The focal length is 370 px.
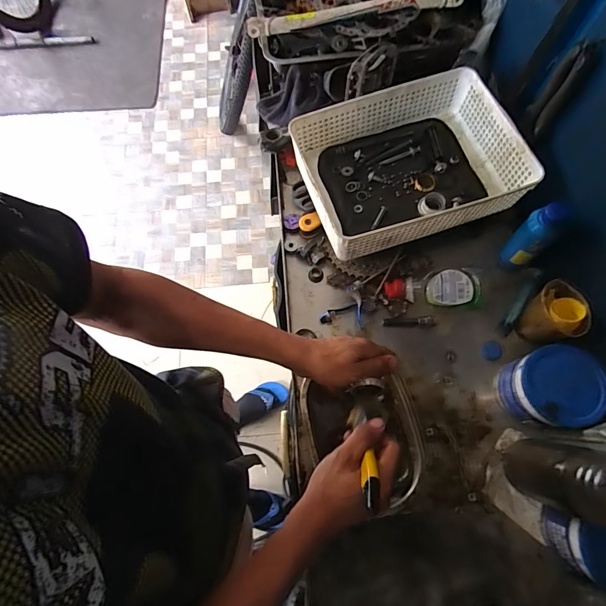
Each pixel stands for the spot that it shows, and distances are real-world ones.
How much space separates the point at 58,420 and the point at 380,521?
17.46 inches

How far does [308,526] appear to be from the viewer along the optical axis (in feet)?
1.25

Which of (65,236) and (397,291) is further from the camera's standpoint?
(397,291)

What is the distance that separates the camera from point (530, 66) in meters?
0.58

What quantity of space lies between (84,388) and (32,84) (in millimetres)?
2339

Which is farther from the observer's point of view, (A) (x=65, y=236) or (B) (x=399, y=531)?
(B) (x=399, y=531)

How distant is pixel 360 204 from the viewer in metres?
0.63

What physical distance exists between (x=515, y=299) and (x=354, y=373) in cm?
34.2

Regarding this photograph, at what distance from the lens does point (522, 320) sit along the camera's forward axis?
1.949ft

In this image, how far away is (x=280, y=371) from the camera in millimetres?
1385

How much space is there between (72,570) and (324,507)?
237 mm

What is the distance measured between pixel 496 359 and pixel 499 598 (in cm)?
31.4

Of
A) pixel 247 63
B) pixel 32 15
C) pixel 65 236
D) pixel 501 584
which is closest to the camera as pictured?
pixel 65 236

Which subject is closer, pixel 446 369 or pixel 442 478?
pixel 442 478

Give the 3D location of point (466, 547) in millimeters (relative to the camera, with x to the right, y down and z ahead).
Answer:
(219, 328, 500)

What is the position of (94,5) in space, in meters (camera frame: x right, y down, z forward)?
(-1.186, -1.694, 2.126)

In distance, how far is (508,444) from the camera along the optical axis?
0.55 meters

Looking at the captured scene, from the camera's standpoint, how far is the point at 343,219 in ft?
2.08

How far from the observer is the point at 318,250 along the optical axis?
0.64m

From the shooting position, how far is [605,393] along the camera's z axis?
1.493 ft

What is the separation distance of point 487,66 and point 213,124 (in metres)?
1.48

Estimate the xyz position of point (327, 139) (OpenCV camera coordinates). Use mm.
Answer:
(43, -291, 665)

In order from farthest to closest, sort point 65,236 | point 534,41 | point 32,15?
point 32,15
point 534,41
point 65,236
